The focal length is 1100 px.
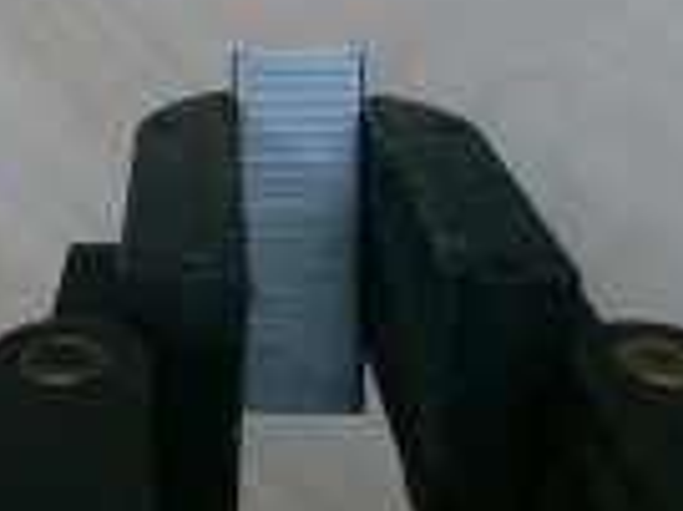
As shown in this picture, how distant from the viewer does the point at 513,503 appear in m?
0.08

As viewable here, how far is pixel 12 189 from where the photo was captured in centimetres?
16.2

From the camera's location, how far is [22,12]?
0.16m

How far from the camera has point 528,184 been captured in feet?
0.55

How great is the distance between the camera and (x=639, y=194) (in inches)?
6.57

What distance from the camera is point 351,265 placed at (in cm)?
9.7

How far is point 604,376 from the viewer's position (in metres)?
0.07

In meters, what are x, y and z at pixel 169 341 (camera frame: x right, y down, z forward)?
(-0.012, 0.006, 0.074)

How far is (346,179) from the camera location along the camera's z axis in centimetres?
9.8

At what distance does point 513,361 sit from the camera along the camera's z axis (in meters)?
0.08
